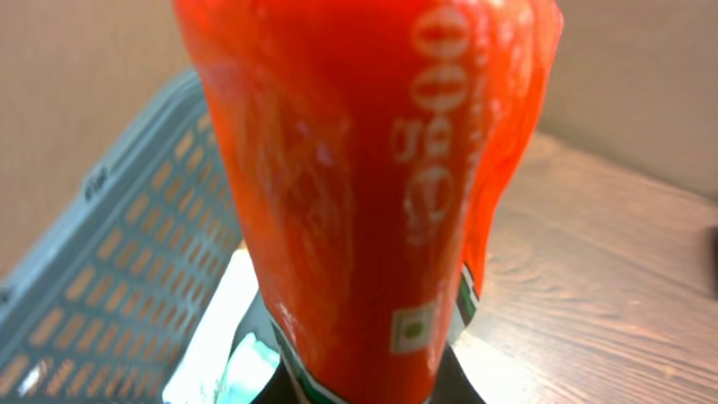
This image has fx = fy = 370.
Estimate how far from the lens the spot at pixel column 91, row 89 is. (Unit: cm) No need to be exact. 36 centimeters
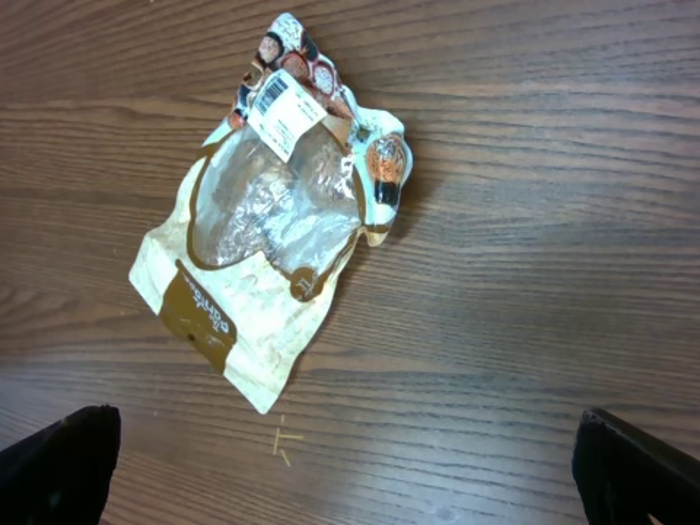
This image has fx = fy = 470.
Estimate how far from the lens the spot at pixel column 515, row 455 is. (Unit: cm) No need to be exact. 27 centimeters
